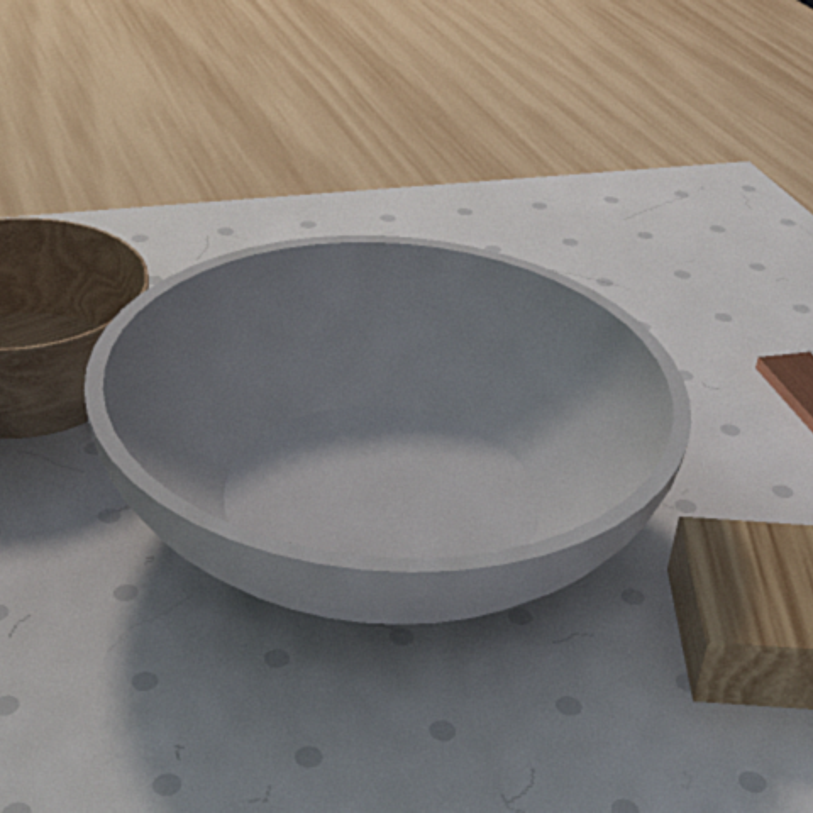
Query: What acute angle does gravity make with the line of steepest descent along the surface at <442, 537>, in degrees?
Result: 90 degrees
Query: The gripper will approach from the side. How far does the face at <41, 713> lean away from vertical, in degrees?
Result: 90 degrees
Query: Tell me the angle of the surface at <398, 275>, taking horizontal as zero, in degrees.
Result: 73 degrees
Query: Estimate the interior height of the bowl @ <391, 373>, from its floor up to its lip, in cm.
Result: 4 centimetres
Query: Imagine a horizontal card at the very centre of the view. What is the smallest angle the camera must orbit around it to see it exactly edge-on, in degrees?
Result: 34 degrees
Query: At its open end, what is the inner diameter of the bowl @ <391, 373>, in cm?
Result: 15 centimetres
